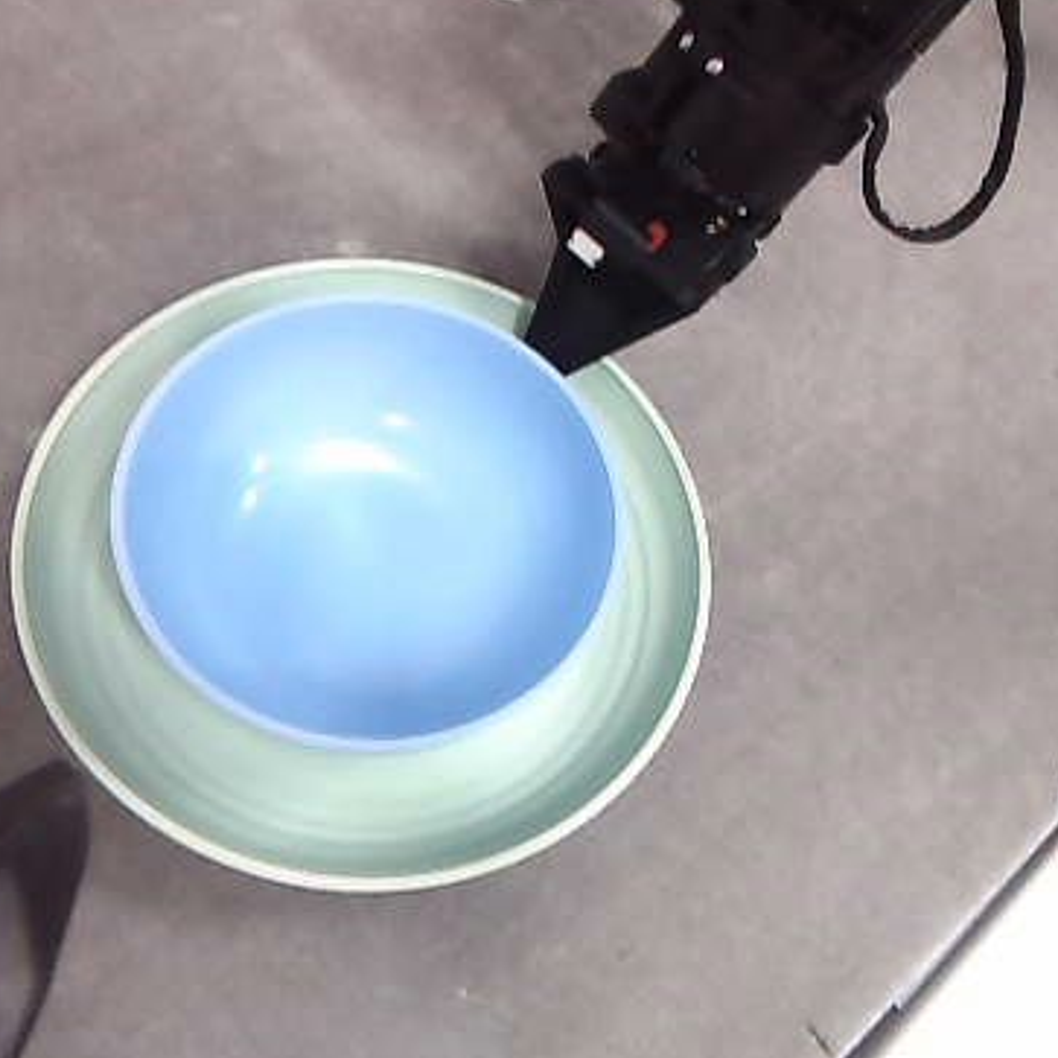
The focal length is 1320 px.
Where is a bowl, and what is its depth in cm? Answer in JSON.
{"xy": [368, 514], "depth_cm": 40.3}
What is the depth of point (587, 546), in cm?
37.8
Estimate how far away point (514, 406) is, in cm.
39.5
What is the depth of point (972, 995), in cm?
38.7
